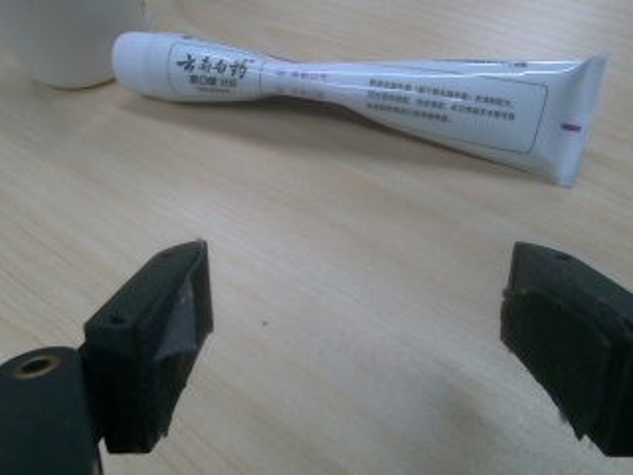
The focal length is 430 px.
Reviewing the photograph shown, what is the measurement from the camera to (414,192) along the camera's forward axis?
0.551 ft

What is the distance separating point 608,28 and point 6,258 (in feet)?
0.959

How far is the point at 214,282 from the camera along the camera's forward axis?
156 millimetres

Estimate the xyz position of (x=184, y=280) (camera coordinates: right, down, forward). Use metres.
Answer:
(-0.024, 0.008, 0.080)

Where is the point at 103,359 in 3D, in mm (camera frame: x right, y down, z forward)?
(-31, 18, 63)

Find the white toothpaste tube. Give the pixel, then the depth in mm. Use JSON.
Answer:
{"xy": [355, 90], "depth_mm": 161}

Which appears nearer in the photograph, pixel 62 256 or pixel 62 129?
pixel 62 256

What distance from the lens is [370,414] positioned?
0.127m

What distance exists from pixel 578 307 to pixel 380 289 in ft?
0.259

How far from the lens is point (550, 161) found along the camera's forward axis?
160mm

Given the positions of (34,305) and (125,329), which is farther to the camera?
(34,305)

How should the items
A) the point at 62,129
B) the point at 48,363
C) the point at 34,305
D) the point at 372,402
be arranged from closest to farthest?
the point at 48,363 < the point at 372,402 < the point at 34,305 < the point at 62,129

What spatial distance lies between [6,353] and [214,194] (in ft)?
0.301

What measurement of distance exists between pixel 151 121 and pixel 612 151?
20.0 centimetres

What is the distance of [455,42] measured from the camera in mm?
214

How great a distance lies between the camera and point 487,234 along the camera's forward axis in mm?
155

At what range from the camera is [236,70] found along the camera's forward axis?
6.89 inches

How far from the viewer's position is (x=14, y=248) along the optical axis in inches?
6.74
